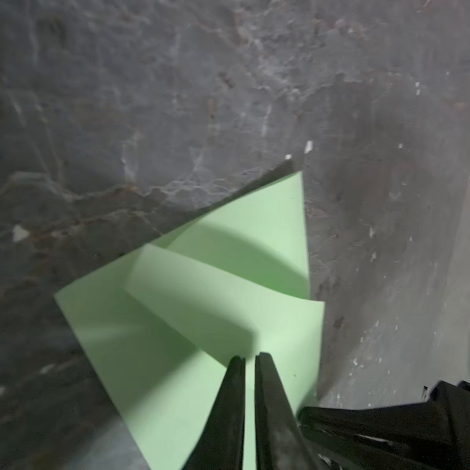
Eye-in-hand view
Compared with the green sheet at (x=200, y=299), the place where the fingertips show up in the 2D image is lower.
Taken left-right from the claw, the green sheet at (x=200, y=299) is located 17 millimetres to the left.
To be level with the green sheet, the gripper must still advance 11 millimetres.
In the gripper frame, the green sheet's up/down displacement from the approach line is 22 millimetres up.
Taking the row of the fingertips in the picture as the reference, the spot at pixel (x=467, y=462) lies below it.
